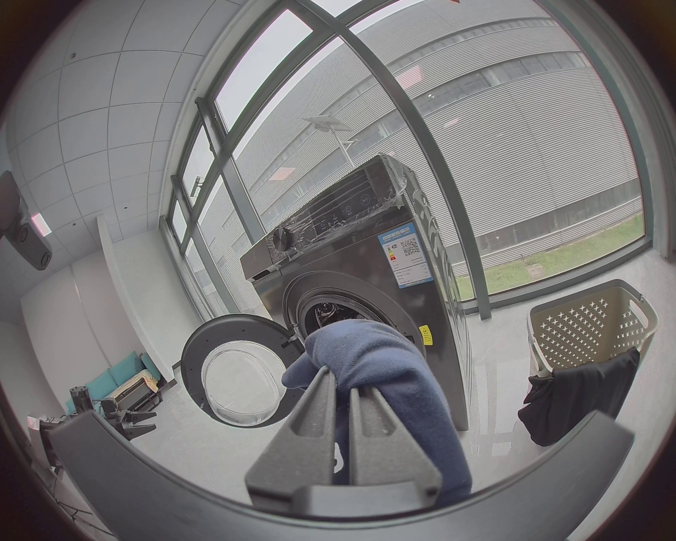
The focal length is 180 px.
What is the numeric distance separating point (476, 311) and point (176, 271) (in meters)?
4.65

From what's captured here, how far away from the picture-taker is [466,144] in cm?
66.8

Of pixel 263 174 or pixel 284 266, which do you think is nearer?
pixel 284 266

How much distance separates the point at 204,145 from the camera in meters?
1.59

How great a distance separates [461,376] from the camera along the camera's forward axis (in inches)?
13.48

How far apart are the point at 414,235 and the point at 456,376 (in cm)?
34.4

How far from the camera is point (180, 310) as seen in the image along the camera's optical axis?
2.86 meters

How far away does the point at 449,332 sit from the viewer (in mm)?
320

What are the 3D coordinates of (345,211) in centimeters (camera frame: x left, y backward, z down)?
(-1.0, -32.6, -10.8)

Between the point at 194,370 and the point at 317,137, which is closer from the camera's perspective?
the point at 194,370

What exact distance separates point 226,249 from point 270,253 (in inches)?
81.71

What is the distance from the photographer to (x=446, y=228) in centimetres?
84.2

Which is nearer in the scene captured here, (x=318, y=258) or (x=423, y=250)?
(x=423, y=250)

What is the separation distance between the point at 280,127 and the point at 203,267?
102.42 inches

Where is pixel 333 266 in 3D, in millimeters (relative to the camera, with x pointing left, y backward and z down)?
(13, -400, -8)

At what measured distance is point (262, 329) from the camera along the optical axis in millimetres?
550

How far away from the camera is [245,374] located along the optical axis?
0.51m
